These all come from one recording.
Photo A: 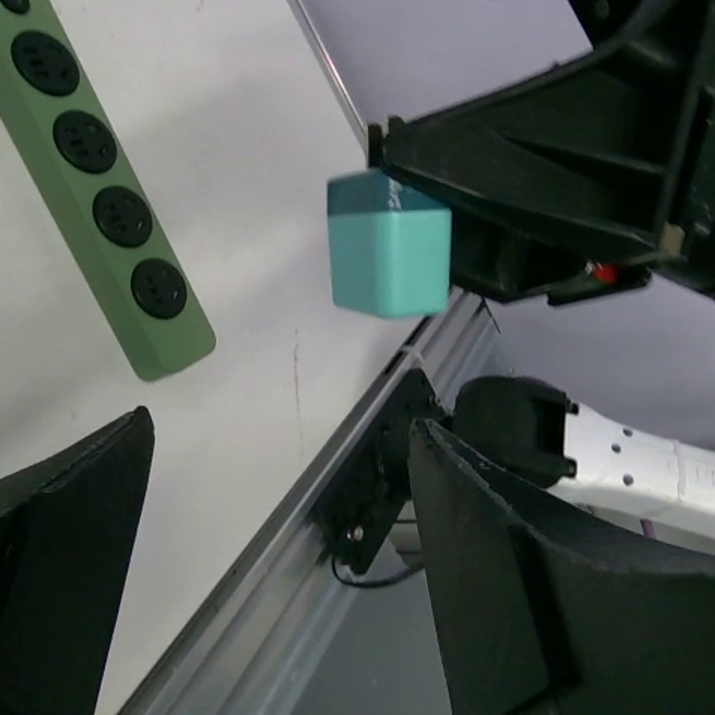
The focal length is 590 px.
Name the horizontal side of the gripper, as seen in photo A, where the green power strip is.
left
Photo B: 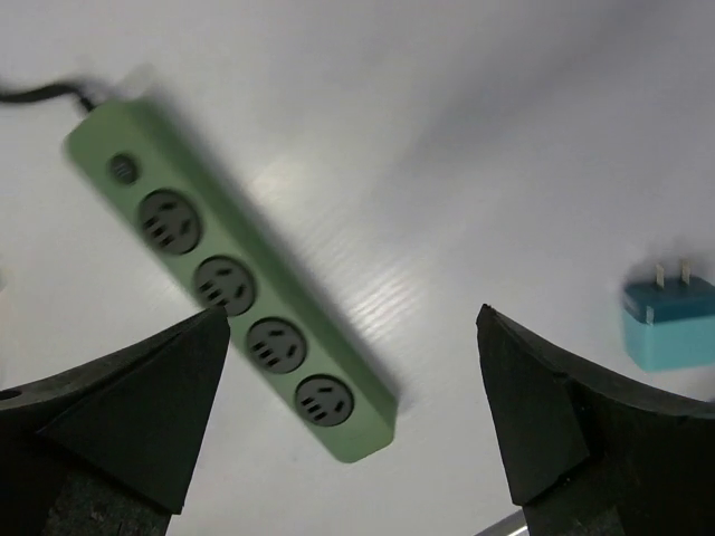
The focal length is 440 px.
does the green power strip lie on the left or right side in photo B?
left
